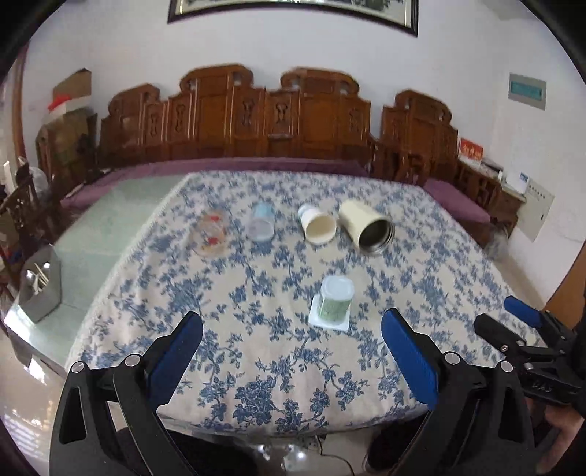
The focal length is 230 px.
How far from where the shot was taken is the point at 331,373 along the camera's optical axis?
264mm

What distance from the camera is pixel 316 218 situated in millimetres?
458

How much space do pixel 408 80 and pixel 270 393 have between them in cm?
189.0

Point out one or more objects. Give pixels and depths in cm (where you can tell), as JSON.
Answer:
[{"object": "metal holder", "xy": [39, 289]}, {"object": "steel-lined cream mug", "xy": [366, 227]}, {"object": "cream cup", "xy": [318, 223], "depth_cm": 46.7}, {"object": "white square coaster", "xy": [340, 324], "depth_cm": 32.7}, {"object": "clear glass", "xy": [211, 233]}, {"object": "floral cloth", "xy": [256, 366], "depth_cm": 26.6}]

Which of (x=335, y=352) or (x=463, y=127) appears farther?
(x=463, y=127)

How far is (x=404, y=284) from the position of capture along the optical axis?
404 mm

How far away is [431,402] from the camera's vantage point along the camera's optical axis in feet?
0.184

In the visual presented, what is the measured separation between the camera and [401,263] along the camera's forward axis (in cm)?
45.4

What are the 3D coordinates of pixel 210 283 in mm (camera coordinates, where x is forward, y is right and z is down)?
(375, -145, 62)

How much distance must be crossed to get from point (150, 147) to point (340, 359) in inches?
68.65

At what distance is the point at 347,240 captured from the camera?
50.5 centimetres

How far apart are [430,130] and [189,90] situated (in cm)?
177.0

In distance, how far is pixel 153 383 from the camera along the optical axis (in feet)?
0.193

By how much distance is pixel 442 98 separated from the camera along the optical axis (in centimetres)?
117.3

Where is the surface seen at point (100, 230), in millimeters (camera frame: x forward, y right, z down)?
(476, -562, -52)

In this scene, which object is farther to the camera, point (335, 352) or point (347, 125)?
point (347, 125)

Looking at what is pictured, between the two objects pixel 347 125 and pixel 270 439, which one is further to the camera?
pixel 347 125

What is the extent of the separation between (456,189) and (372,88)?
95.5 cm
